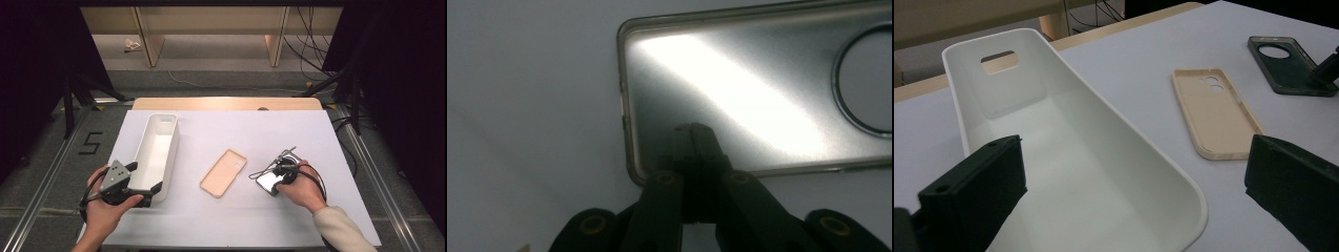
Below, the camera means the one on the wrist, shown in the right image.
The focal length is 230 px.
Depth to the white bin located at (1067, 152), please.
0.25 m
Depth to the surface at (895, 153), please.
0.26 m
Depth to the surface at (1108, 75), please.
0.37 m
Depth to the surface at (1061, 241), please.
0.18 m
Depth to the surface at (904, 59), please.
1.85 m
